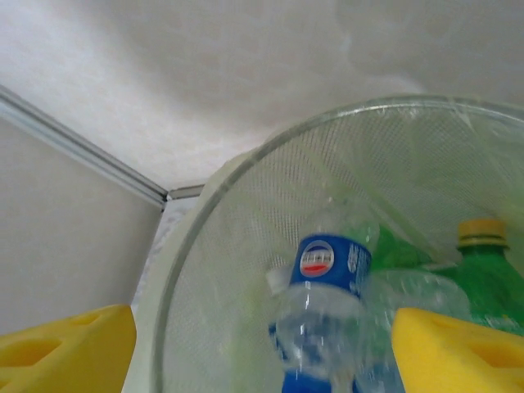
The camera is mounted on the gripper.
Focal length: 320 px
<question>If you edit the photo so the blue label at (327, 279) and the yellow cap at (482, 228) trade places, would the blue label at (327, 279) then be on the right or left of the yellow cap at (482, 228)?</question>
<answer>Right.</answer>
<question>Seen from the camera, does reaching the blue label at (327, 279) from its right put the hand between the yellow cap at (482, 228) and the blue label at (327, 279)?</question>
<answer>Yes.</answer>
